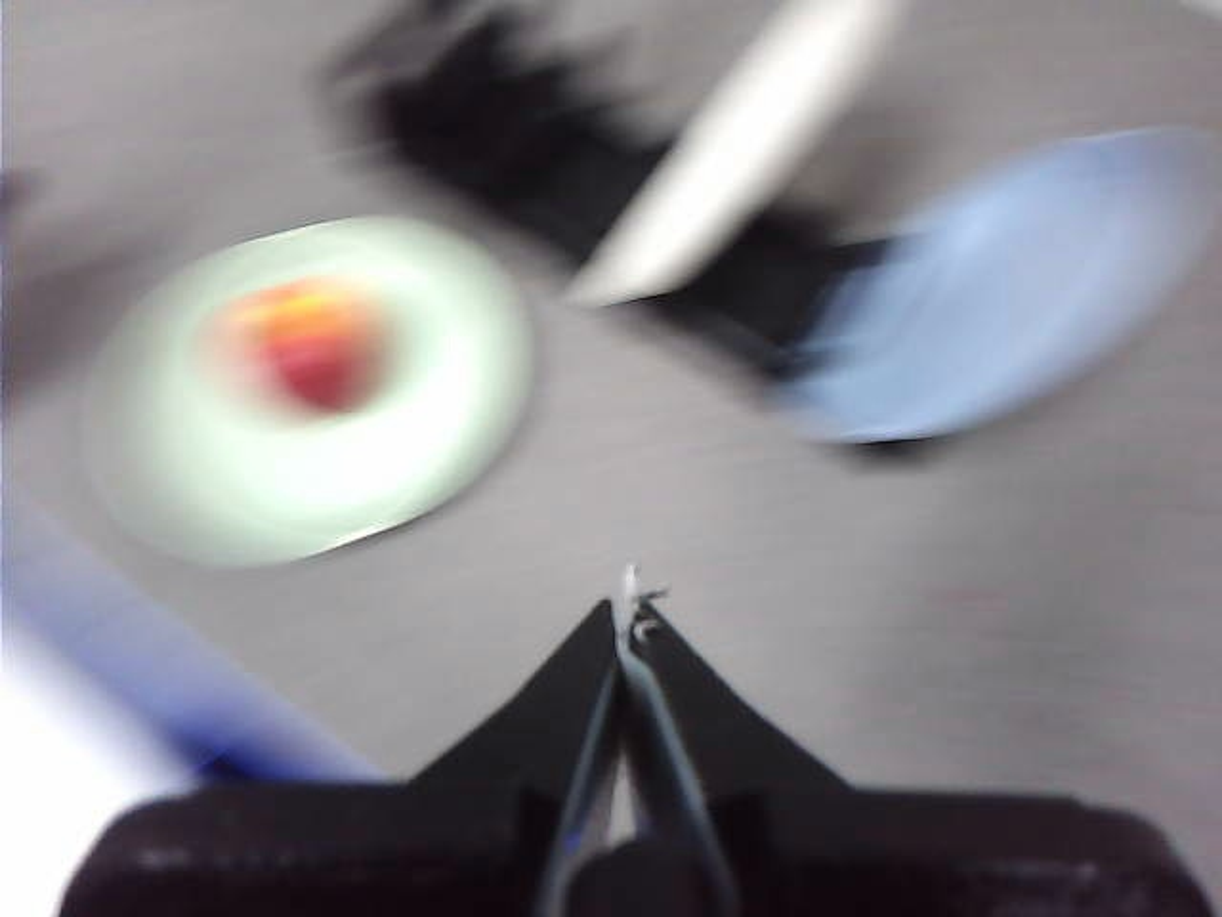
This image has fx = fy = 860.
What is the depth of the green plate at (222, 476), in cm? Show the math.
Actual span ≈ 25.1 cm
Edge pixels: (87, 462), (522, 317)
Span in the image = √((522 − 87)² + (462 − 317)²) = 459 px
Distance = focal length × actual span ÷ span in the image = 860 × 25.1 ÷ 459 = 47.0 cm
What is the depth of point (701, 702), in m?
0.10
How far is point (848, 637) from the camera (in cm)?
47.3
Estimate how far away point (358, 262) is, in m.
0.52
